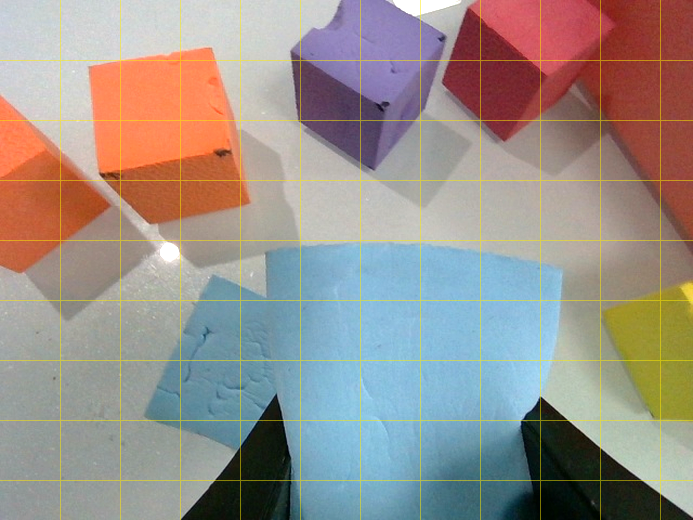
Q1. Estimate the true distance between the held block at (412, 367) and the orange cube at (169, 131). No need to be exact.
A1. My estimate is 17 centimeters.

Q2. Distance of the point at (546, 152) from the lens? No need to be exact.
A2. I'd say 28 centimeters.

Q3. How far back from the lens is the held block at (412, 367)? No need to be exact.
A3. Its depth is about 8 centimeters.

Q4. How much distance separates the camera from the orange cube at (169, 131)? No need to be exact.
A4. It's about 20 centimeters away.

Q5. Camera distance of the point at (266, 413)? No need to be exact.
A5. About 8 centimeters.

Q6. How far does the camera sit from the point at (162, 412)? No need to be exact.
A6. The point at (162, 412) sits about 16 centimeters away.

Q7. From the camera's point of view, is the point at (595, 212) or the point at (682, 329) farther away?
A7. The point at (595, 212) is farther.

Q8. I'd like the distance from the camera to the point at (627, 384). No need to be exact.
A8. Roughly 24 centimeters from the viewpoint.

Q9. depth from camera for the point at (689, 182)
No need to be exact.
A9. Around 24 centimeters.

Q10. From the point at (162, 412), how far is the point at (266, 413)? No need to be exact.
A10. About 10 centimeters, straight-line.

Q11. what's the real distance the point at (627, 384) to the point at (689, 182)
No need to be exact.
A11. Best guess: 12 centimeters.

